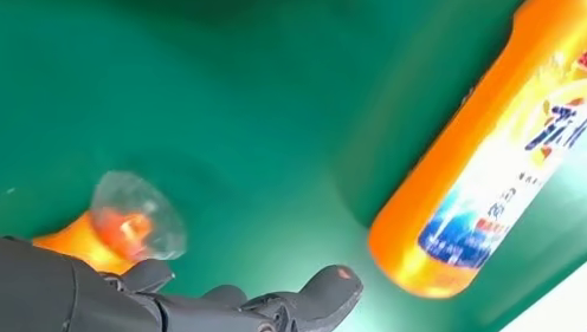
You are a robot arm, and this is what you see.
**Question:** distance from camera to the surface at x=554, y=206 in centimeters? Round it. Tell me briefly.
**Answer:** 56 cm or so.

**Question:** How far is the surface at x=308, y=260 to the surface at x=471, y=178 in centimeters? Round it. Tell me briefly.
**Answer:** approx 15 cm

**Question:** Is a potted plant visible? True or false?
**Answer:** False.

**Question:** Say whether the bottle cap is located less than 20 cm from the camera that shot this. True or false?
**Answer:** False.

